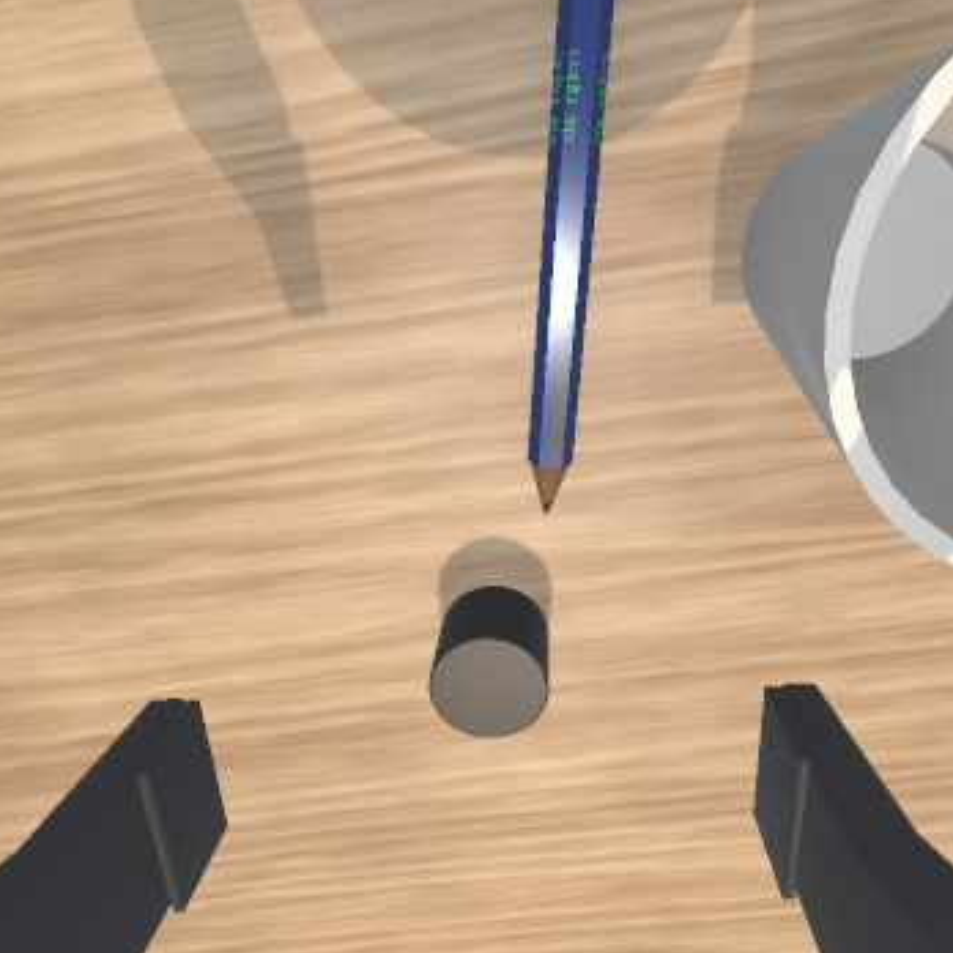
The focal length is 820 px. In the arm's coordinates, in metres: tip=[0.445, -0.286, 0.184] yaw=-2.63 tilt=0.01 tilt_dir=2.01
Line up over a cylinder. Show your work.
Cylinder: at (491, 664)
Spot straight below the gripper: (511, 504)
Error right in the image ≈ -0.005 m
Error up in the image ≈ -0.029 m
Image right, in the arm's axes = (cos(yaw), sin(yaw)) = (cos(-2.63), sin(-2.63)) = (-0.872, -0.490)
Image up, in the arm's axes = (-sin(yaw), cos(yaw)) = (0.490, -0.872)
Move = error right · image right + error up · image up = -0.005 · (-0.872, -0.490) + (-0.029) · (0.490, -0.872) = (-0.010, 0.028) m
Goal = tip + move = (0.445, -0.286) + (-0.010, 0.028) = (0.435, -0.258) m
Length of the move = √((-0.010)² + 0.028²) = 0.030 m
Lined up before moving (within 0.02 m)? 0.030 ≥ 0.02, so no
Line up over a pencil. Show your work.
Pencil: at (576, 116)
Spot straight below the gripper: (511, 504)
Error right in the image ≈ 0.017 m
Error up in the image ≈ 0.084 m
Image right, in the arm's axes = (cos(yaw), sin(yaw)) = (cos(-2.63), sin(-2.63)) = (-0.872, -0.490)
Image up, in the arm's axes = (-sin(yaw), cos(yaw)) = (0.490, -0.872)
Move = error right · image right + error up · image up = 0.017 · (-0.872, -0.490) + 0.084 · (0.490, -0.872) = (0.026, -0.082) m
Goal = tip + move = (0.445, -0.286) + (0.026, -0.082) = (0.471, -0.368) m
Length of the move = √(0.026² + (-0.082)²) = 0.086 m
Lined up before moving (within 0.02 m)? 0.086 ≥ 0.02, so no
